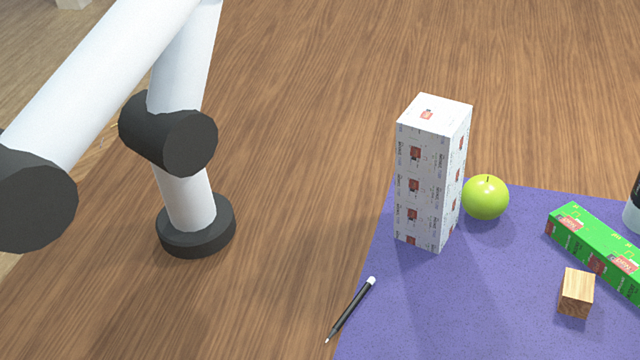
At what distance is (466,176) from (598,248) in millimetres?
229

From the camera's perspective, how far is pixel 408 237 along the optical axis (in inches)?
31.32

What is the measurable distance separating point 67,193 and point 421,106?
0.405 metres

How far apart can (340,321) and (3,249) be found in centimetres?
38.1

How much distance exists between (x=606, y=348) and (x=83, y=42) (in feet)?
2.152

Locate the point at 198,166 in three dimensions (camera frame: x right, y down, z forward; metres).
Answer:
(-0.152, -0.017, 0.726)

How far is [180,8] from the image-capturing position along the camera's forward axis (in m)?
0.604

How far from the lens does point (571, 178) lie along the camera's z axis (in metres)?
0.878

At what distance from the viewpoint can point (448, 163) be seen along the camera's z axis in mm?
676

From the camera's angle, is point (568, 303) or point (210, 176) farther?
point (210, 176)

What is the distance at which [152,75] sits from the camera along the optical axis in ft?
2.251

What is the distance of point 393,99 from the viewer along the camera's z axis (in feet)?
3.491

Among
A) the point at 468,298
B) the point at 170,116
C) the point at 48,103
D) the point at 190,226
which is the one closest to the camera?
the point at 48,103

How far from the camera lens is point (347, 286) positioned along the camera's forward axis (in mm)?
756

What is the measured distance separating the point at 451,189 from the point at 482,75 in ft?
1.478

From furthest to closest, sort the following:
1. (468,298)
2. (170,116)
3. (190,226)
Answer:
(190,226) → (468,298) → (170,116)

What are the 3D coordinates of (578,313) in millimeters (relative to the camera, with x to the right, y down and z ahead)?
(309, 159, 692)

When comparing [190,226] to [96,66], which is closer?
[96,66]

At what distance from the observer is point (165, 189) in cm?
75.4

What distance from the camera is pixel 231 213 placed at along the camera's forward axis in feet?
2.708

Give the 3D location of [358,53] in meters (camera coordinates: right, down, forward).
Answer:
(0.079, -0.260, 1.195)

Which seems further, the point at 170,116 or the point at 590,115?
the point at 590,115

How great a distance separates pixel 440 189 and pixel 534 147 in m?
0.311
